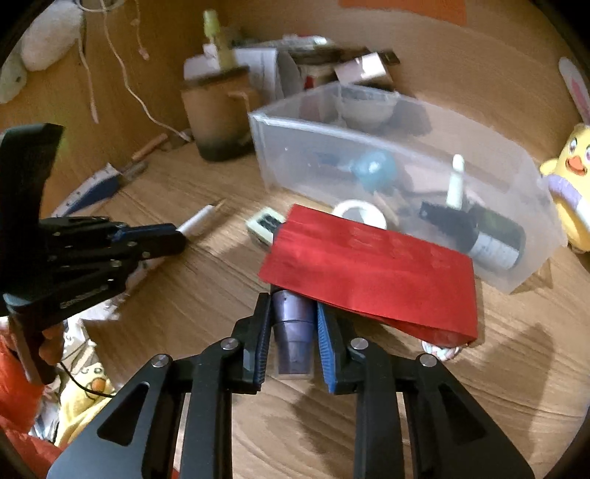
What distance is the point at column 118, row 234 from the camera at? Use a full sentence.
The picture puts the point at column 118, row 234 at a depth of 137 millimetres.
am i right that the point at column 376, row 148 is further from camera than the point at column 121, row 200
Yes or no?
no
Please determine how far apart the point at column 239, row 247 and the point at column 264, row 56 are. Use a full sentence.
The point at column 239, row 247 and the point at column 264, row 56 sit about 243 millimetres from each other.
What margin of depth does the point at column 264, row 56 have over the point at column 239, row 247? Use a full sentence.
The depth of the point at column 264, row 56 minus the depth of the point at column 239, row 247 comes out to 37 millimetres.
